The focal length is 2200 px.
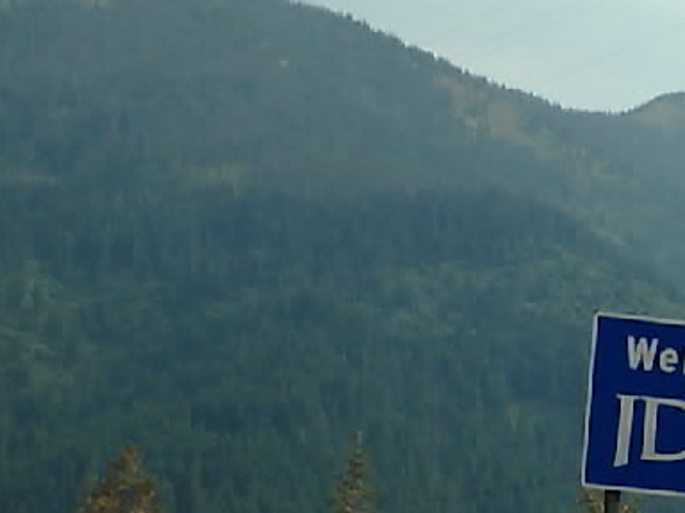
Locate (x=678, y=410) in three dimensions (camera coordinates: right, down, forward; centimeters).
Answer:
(342, 157, 2246)

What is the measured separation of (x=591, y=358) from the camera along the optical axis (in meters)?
22.4

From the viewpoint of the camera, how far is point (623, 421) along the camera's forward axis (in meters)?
22.4

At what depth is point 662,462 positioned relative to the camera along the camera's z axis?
22588 mm

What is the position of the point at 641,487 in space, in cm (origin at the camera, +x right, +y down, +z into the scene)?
(304, 235, 2247)

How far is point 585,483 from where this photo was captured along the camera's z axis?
21965 mm

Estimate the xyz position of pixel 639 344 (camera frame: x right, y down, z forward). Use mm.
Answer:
(3021, 900, 22478)

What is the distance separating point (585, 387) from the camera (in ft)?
74.0

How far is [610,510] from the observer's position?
2192cm

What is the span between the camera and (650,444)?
22.5 meters

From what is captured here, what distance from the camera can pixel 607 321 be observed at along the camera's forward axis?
22.5 meters

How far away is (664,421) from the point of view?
22471mm
